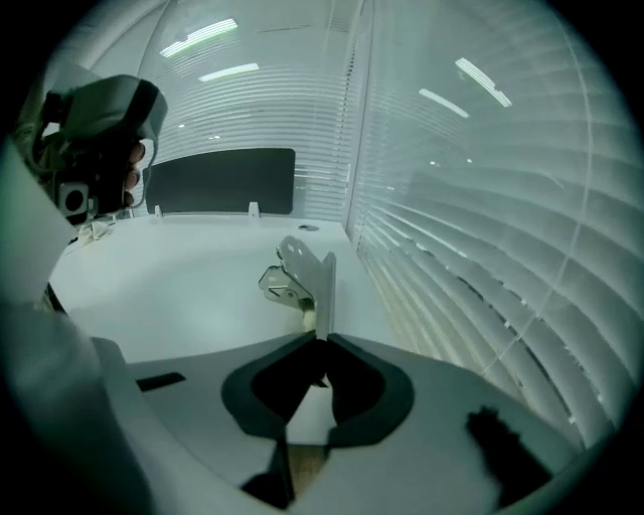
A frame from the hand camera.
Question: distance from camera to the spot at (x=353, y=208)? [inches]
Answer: 22.0 in.

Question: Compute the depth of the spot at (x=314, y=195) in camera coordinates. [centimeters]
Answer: 56.3 cm.

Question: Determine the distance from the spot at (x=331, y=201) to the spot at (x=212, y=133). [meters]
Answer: 0.565 m.

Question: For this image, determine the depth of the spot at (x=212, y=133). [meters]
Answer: 0.424 m.

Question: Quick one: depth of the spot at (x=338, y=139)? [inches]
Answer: 18.5 in.

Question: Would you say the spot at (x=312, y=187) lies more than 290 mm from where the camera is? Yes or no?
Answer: Yes.

